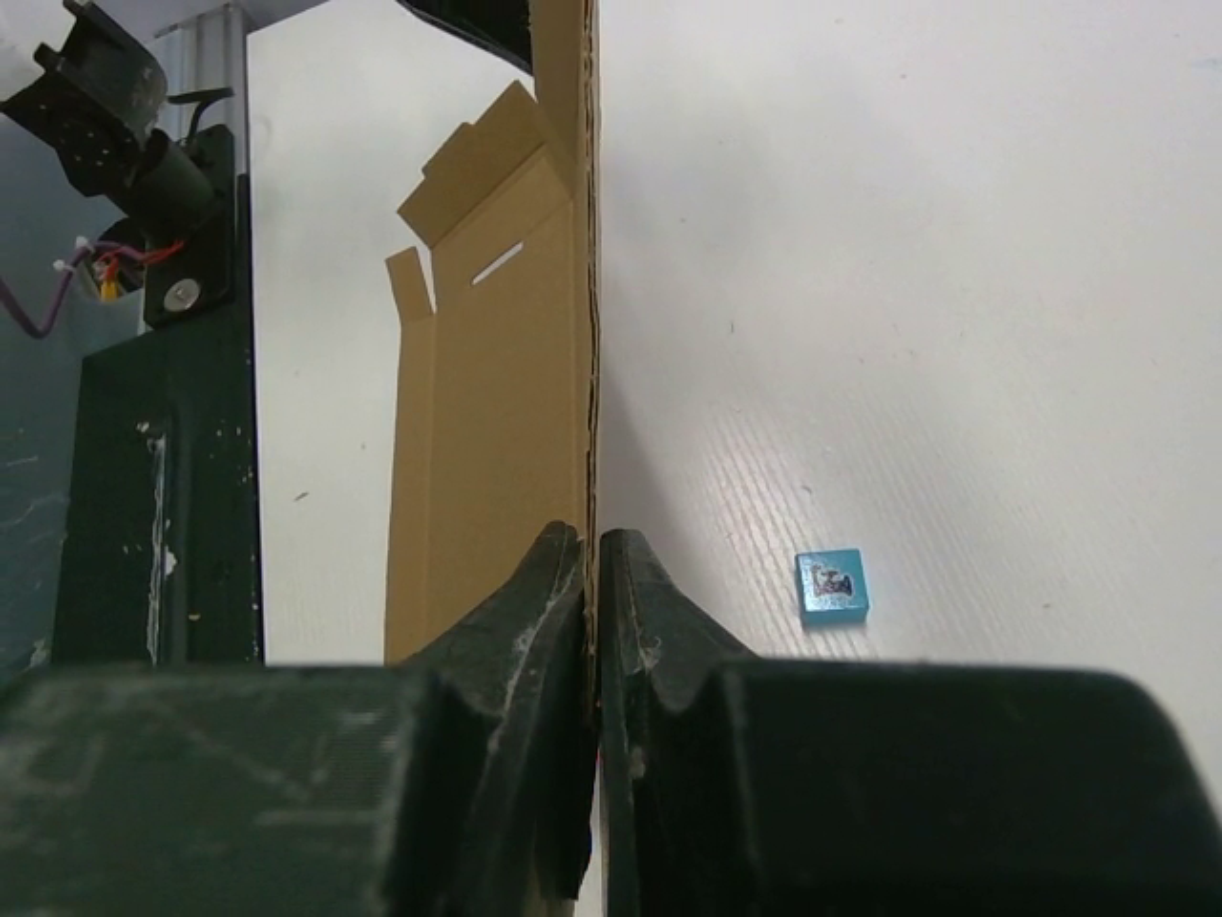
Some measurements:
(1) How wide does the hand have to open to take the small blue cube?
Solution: 2.9 cm
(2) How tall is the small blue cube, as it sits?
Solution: 1.8 cm
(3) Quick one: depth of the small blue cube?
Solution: 33.5 cm
